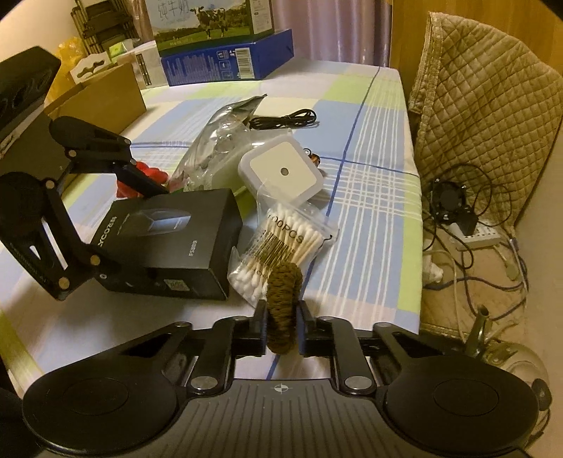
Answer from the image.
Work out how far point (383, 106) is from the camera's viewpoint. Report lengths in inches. around 15.1 in
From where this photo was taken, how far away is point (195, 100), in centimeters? around 47.3 cm
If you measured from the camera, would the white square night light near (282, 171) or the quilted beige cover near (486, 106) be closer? the white square night light
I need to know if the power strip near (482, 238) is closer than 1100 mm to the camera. yes
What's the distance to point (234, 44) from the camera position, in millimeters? around 443 mm
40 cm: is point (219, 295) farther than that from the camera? no
